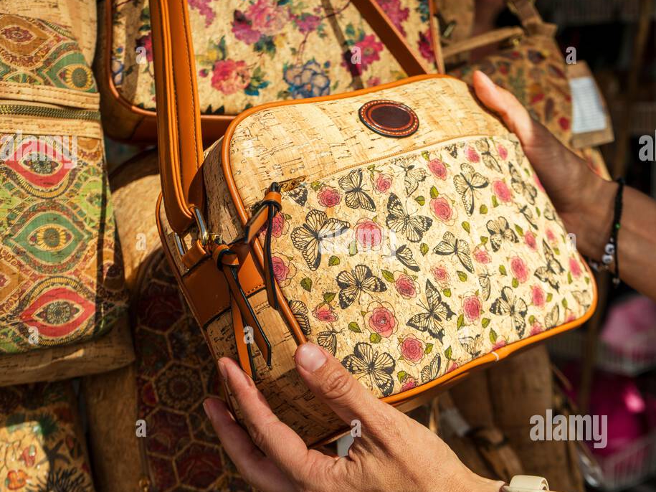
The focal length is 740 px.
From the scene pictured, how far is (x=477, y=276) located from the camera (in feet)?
2.64

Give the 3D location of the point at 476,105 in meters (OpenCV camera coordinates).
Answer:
(0.19, -0.18, 0.94)

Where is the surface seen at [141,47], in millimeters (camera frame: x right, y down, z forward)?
(-228, -242, 924)

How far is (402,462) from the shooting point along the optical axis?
2.48ft

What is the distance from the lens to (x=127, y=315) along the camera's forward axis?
95 centimetres

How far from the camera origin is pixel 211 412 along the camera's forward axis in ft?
2.74

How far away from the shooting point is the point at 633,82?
2.08 meters

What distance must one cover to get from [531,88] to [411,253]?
0.56m

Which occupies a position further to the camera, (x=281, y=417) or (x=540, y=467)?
(x=540, y=467)

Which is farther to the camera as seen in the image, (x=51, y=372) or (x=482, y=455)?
(x=482, y=455)

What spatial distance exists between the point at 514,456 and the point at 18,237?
33.2 inches

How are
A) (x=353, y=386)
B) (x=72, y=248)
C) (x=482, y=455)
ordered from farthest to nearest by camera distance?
1. (x=482, y=455)
2. (x=72, y=248)
3. (x=353, y=386)

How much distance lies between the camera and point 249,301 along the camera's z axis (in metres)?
0.75

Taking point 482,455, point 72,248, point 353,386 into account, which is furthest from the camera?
point 482,455

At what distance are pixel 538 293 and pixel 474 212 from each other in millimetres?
125

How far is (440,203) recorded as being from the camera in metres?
0.81

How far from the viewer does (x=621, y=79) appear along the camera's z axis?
2185 mm

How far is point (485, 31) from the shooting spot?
1.53m

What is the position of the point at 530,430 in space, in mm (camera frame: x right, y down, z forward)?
(360, 329, 1290)

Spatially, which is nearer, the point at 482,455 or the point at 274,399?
the point at 274,399

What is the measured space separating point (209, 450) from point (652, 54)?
1.87 m

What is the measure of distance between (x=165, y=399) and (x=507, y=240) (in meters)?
0.47

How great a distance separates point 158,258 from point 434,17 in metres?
0.54
